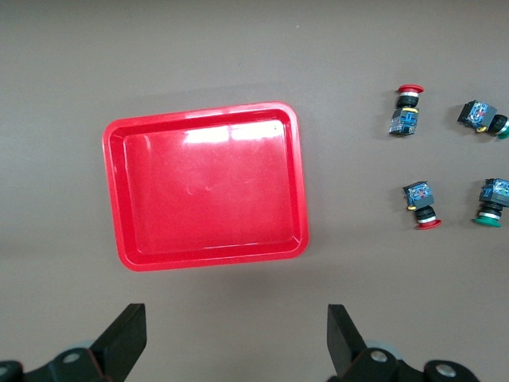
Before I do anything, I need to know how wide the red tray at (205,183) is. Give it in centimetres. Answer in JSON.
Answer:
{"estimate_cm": 33.1}
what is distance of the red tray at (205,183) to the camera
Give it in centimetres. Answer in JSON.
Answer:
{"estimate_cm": 54.9}
